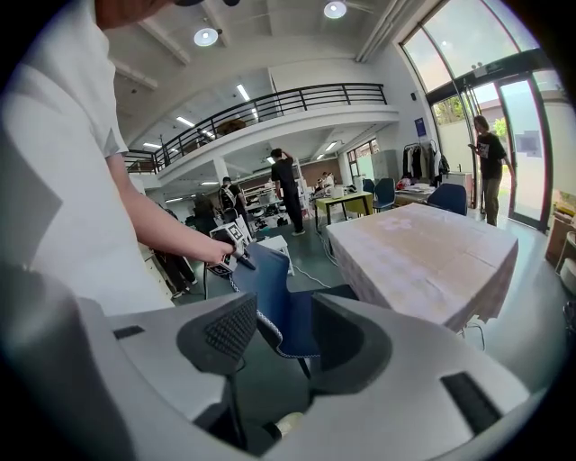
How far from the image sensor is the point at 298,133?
3.14m

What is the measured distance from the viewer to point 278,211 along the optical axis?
3.91m

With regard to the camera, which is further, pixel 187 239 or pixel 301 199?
pixel 301 199

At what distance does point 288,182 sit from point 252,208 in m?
1.69

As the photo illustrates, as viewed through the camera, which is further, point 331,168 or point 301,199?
point 331,168

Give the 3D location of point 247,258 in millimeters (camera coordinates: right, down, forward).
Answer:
(-138, 106, 459)

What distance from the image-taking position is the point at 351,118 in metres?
2.80

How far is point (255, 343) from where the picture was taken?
2.835ft

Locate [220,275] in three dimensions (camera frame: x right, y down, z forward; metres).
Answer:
(-0.208, 0.146, 0.390)

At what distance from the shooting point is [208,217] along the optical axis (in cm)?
216.1

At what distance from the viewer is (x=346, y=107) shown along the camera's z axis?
8.630ft

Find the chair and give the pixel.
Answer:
[279,302]

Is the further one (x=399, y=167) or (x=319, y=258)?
(x=399, y=167)

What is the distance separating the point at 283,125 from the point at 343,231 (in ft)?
11.11

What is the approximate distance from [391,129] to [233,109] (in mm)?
4783

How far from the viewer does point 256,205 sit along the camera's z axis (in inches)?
152.16

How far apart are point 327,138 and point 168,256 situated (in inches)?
204.70
